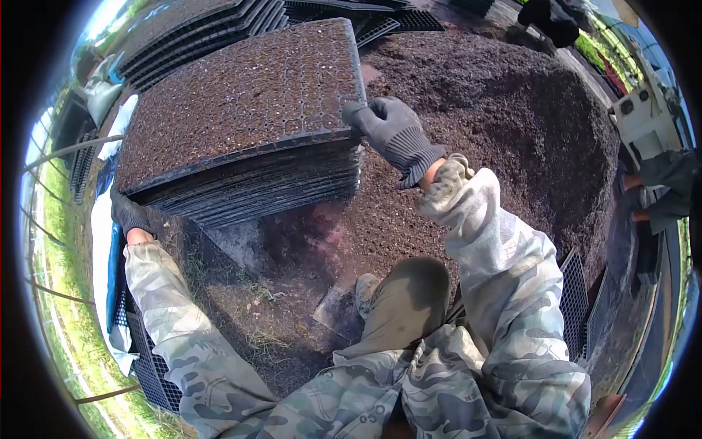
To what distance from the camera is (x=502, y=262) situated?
19.6cm

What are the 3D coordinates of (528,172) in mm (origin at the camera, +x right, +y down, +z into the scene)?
(614, -181, 662)

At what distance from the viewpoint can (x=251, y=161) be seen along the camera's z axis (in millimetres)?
298

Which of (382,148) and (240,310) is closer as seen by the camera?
(382,148)

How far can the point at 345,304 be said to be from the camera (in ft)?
2.251

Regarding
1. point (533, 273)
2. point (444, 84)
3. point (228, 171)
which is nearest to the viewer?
point (533, 273)

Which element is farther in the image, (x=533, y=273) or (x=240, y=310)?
(x=240, y=310)

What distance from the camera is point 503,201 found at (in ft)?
2.316

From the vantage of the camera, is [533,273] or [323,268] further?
[323,268]

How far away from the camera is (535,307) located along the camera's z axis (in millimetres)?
170

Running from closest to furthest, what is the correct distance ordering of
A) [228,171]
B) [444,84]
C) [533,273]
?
[533,273] → [228,171] → [444,84]

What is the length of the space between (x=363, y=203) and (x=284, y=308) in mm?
438

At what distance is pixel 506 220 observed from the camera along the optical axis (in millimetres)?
211

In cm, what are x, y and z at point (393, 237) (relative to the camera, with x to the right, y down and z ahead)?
(9.1, 5.3, 70.1)

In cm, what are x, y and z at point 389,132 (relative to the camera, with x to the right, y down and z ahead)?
(2.8, -9.6, 23.2)

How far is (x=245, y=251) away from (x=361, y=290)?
419mm

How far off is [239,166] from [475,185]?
0.324m

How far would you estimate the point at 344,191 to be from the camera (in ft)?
2.202

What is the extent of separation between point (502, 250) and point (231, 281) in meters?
0.815

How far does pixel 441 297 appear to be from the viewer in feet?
1.124

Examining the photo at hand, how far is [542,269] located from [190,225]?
3.361 ft

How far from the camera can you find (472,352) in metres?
0.351

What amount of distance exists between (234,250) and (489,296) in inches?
30.60
